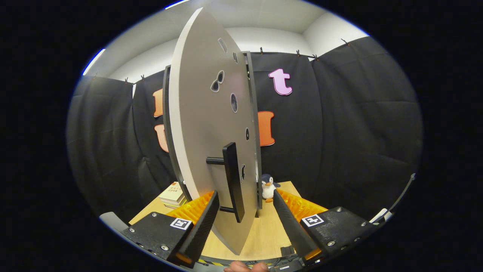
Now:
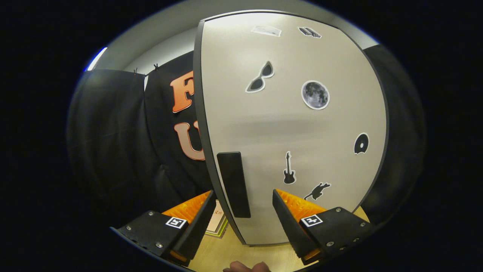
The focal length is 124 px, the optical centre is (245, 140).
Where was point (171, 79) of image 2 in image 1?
[154, 90]
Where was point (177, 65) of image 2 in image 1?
[158, 79]
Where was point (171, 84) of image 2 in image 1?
[153, 94]
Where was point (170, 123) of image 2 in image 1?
[151, 125]
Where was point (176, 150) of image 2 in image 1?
[155, 146]
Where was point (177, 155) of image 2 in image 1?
[155, 149]
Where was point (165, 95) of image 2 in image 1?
[148, 102]
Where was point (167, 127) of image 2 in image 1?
[149, 127]
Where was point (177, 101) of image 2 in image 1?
[157, 108]
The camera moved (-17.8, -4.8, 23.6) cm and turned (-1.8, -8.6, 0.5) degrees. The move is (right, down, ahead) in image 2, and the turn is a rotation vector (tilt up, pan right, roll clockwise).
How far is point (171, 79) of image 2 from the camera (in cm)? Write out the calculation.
Match in image 1: (154, 90)
Lens distortion: too large to triangulate
Depth by eye ≈ 65.0 cm
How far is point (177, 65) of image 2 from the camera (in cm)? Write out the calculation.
Match in image 1: (158, 79)
Lens distortion: too large to triangulate
Depth by eye ≈ 63.0 cm
